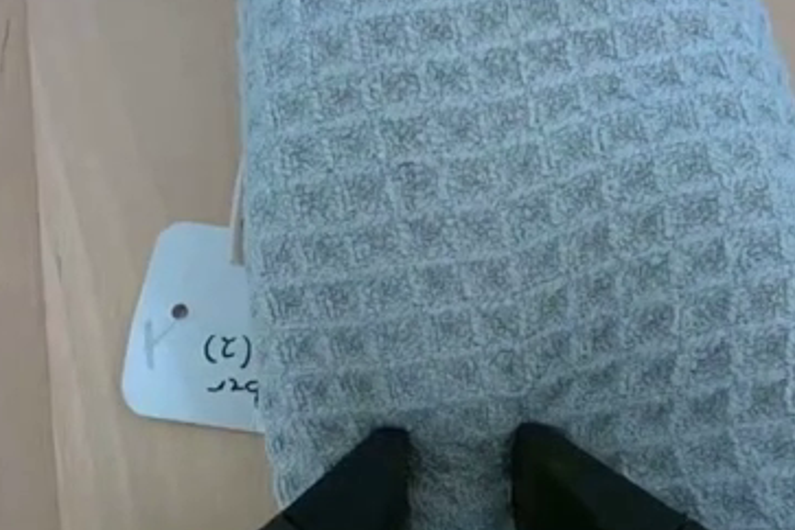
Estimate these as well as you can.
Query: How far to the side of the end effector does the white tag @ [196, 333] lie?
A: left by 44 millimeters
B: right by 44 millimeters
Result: A
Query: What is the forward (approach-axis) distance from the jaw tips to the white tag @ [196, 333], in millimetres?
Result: 16 millimeters
